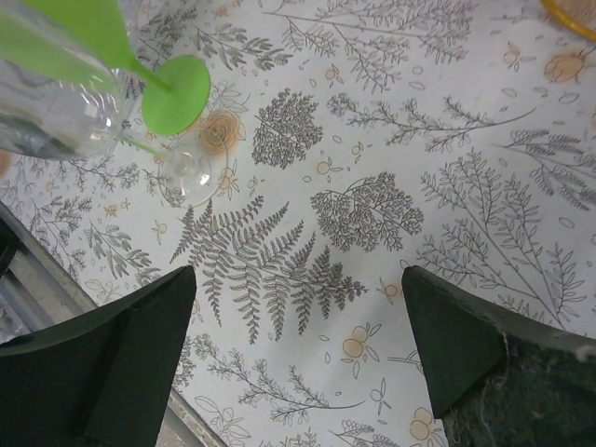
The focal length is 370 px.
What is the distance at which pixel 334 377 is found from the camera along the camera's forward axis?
0.753 ft

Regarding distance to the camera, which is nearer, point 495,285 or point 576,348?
point 576,348

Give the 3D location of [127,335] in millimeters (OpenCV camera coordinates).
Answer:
(-45, 28, 93)

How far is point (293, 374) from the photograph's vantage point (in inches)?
9.42

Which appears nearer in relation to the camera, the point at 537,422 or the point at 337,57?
the point at 537,422

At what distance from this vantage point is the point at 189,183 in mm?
296

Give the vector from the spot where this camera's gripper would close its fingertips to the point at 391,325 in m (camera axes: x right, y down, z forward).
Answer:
(0.056, 0.041, 0.073)

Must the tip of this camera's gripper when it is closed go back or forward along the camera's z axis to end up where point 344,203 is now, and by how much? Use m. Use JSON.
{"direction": "forward", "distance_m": 0.098}

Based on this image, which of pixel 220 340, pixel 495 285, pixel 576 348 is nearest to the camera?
pixel 576 348

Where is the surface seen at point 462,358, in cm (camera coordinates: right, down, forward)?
(4.3, 3.5, 9.7)

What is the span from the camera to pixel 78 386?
7.3 centimetres

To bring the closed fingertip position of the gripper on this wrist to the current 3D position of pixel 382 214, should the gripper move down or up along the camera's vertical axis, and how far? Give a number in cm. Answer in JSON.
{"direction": "up", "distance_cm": 2.7}

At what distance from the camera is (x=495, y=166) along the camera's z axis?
0.216 metres

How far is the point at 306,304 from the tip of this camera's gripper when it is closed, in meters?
0.101

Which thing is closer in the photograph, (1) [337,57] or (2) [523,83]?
(2) [523,83]

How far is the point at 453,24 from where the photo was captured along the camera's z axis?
0.789ft

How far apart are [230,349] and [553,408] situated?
8.86 inches

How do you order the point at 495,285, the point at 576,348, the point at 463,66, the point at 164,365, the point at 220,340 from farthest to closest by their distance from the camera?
the point at 220,340 → the point at 463,66 → the point at 495,285 → the point at 164,365 → the point at 576,348

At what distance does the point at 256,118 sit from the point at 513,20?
18.4 cm

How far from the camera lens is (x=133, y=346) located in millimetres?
96

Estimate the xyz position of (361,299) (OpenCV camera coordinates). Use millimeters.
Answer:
(38, 46, 232)

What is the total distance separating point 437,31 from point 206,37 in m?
0.196

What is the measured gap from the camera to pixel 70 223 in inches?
13.54

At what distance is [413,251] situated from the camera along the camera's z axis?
22.5 cm

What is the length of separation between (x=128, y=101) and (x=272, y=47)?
0.498 feet

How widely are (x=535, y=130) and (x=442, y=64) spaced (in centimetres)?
7.3

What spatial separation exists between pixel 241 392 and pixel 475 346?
201mm
